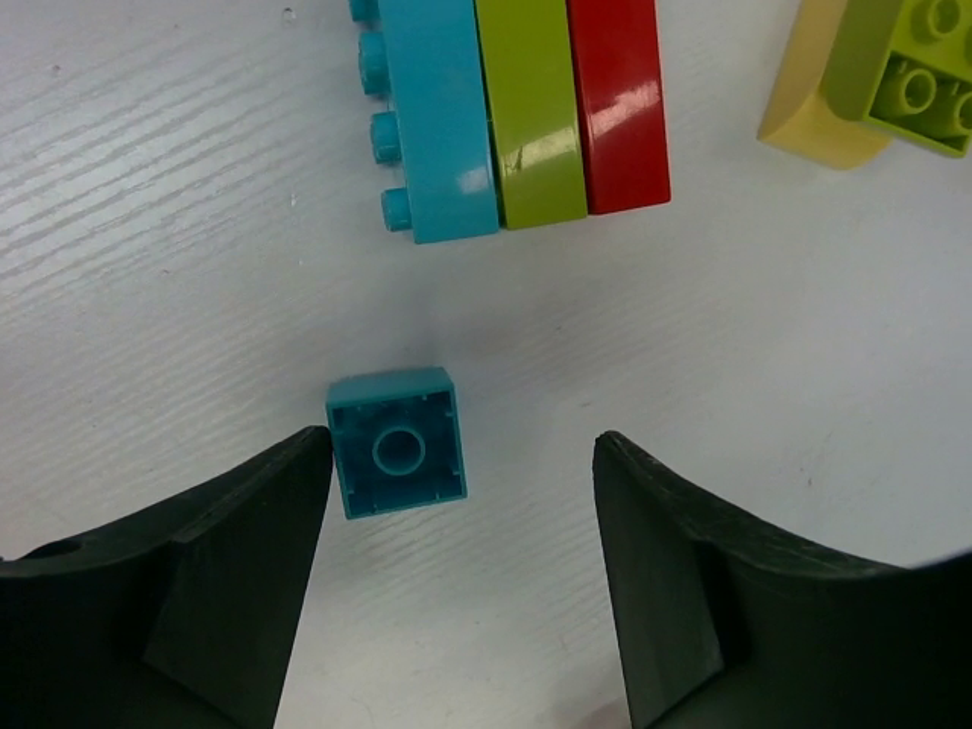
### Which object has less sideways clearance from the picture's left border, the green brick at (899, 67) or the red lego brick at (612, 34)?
the red lego brick

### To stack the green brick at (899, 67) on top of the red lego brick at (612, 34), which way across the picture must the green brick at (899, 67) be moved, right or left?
left

